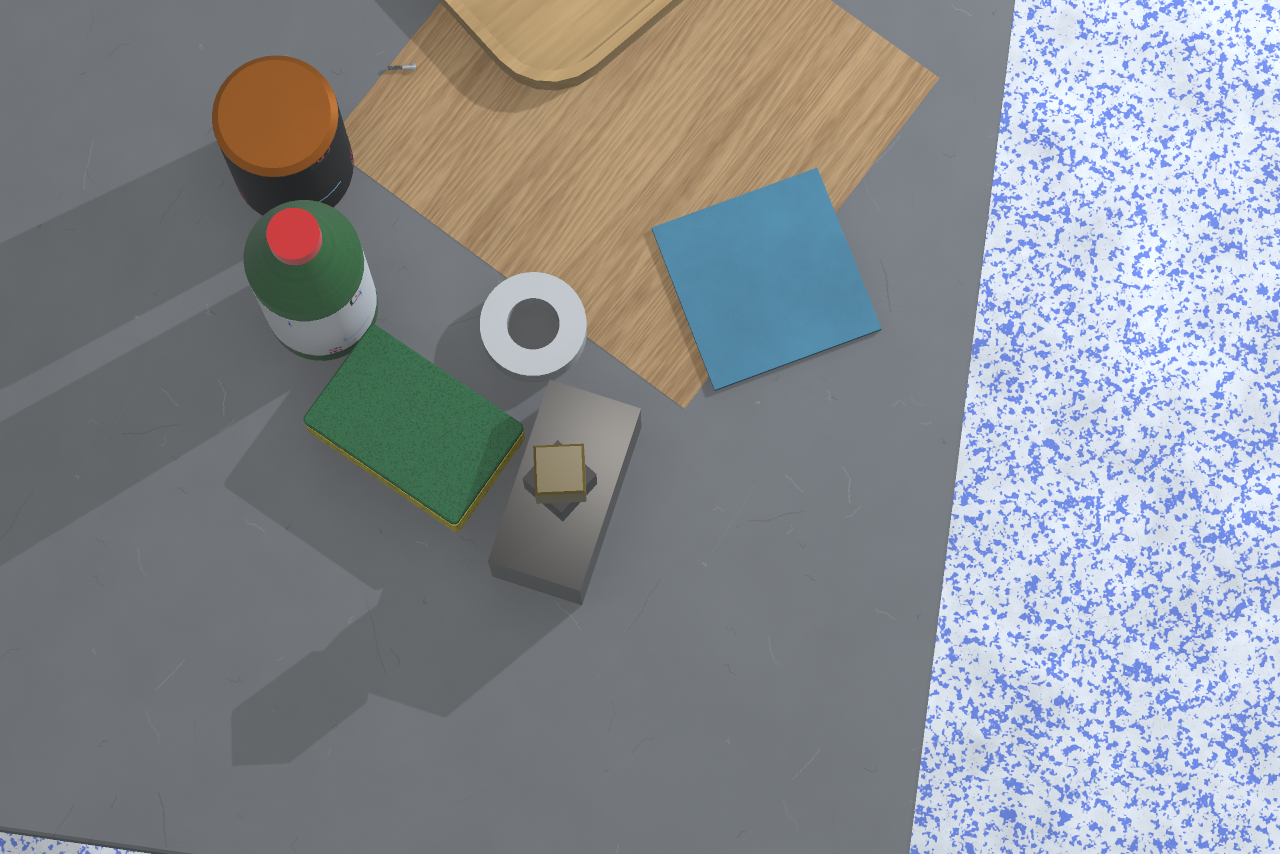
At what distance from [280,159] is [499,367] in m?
0.189

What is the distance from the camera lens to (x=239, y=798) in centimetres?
193.4

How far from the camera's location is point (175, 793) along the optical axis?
193.5 cm

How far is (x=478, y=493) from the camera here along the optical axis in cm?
194.2

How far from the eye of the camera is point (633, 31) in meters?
2.012

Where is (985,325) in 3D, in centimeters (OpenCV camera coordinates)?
(28.5, -8.4, 269.5)

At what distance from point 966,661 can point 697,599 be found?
0.723m

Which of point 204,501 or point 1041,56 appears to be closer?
point 204,501

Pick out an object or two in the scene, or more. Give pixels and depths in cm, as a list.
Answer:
- cube [559,473]: 185.7 cm
- tile [766,279]: 199.4 cm

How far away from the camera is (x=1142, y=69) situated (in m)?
2.740

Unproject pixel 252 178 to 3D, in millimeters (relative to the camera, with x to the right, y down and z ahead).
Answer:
(-227, -146, 1915)

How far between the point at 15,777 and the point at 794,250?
1.854 feet

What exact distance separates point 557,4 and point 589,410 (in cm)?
27.5

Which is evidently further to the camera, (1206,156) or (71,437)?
(1206,156)

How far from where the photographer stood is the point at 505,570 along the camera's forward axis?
75.59 inches

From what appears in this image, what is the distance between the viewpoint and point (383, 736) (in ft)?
6.369

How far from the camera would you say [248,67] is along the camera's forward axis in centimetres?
191.1
